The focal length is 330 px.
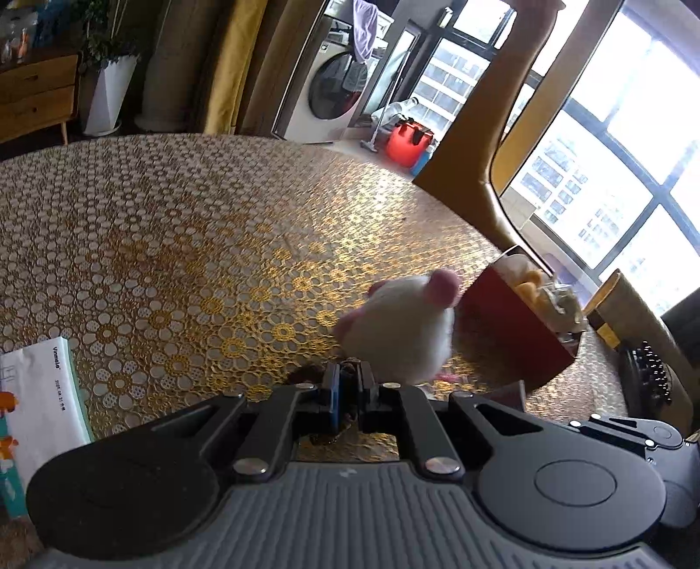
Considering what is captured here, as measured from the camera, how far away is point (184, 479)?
50mm

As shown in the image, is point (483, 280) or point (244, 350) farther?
point (483, 280)

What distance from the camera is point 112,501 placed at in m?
0.04

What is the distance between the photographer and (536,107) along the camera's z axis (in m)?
0.83

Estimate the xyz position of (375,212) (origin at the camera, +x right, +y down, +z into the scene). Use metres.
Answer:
(0.045, -0.125, 0.508)

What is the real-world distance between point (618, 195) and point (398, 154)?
1834 millimetres

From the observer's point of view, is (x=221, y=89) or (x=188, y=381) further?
(x=221, y=89)

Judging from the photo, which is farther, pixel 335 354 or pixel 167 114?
pixel 167 114

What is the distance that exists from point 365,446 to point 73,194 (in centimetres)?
42.0

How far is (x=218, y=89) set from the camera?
47.82 inches

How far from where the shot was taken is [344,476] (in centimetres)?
5.7

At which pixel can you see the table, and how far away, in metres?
(175, 245), 0.299 metres

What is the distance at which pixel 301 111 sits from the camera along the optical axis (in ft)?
5.45

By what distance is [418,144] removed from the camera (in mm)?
2274

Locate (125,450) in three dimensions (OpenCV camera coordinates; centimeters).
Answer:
(-5.1, 3.6, 5.6)

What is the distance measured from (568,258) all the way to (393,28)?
219.2 centimetres

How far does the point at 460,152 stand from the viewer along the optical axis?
839mm
